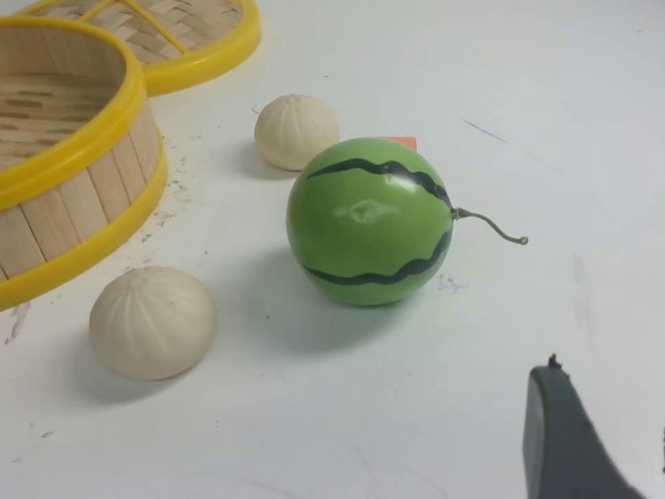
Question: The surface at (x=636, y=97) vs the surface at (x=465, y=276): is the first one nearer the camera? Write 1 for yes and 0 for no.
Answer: 0

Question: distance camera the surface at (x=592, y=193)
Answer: roughly 0.361 m

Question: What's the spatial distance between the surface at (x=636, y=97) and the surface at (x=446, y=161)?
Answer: roughly 0.164 m

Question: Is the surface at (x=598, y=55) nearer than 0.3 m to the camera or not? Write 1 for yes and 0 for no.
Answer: 0

